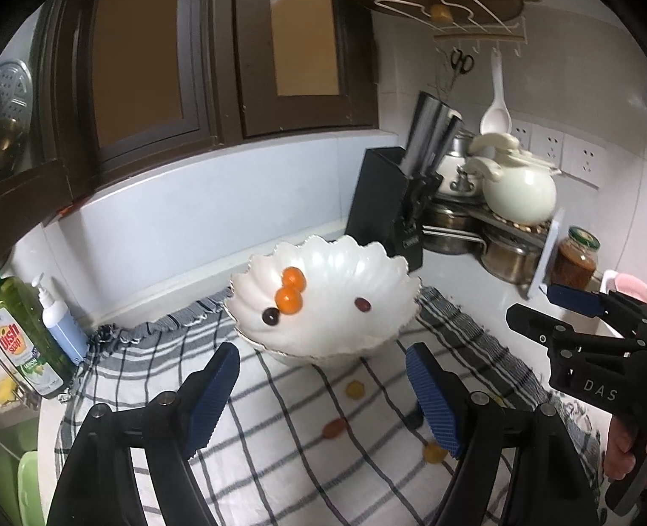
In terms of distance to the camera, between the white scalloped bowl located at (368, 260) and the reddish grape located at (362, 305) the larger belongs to the white scalloped bowl.
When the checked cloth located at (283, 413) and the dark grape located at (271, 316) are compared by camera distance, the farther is the dark grape.
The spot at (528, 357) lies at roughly 0.288 metres from the camera.
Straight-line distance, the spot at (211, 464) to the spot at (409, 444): 0.220 metres.
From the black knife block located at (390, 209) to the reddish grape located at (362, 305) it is 0.164 metres.
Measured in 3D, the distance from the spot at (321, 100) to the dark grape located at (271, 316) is 0.468 metres.
